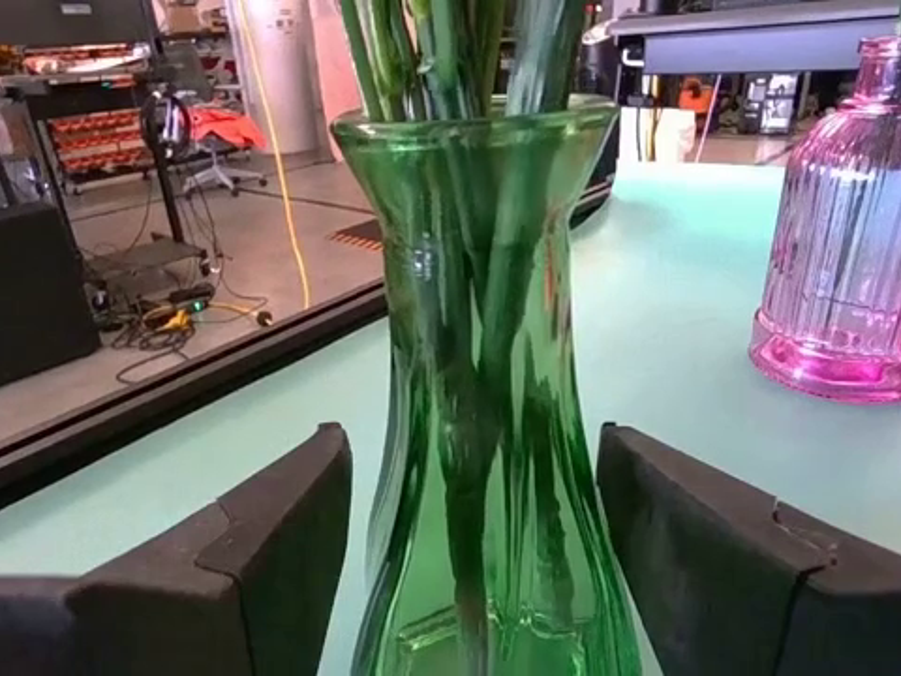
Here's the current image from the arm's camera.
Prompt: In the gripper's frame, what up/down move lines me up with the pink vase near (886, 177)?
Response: Up by 3.9 centimeters.

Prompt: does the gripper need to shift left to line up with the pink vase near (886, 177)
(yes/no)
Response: No.

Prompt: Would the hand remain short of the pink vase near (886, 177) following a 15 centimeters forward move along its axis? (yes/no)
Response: No.

